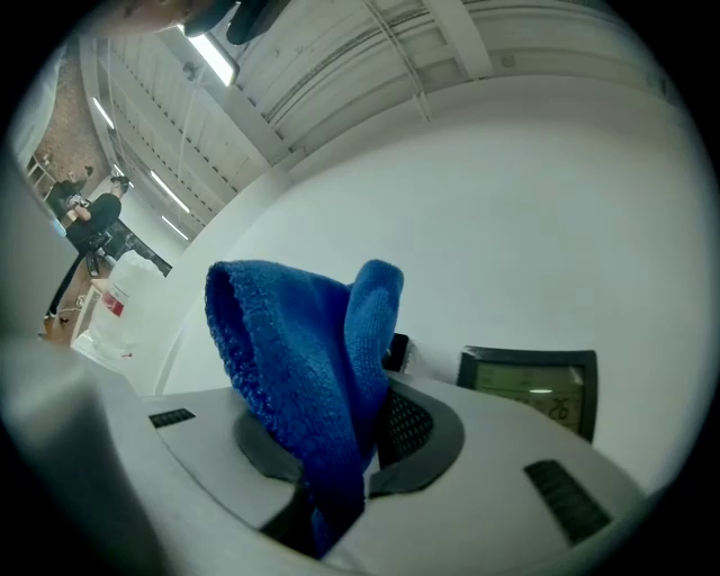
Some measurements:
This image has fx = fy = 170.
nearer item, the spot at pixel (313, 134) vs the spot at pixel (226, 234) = the spot at pixel (226, 234)
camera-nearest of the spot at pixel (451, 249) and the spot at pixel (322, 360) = the spot at pixel (322, 360)
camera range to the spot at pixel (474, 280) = 12.5 centimeters
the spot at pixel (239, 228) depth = 114.3 centimeters
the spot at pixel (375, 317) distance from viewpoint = 7.7 centimeters
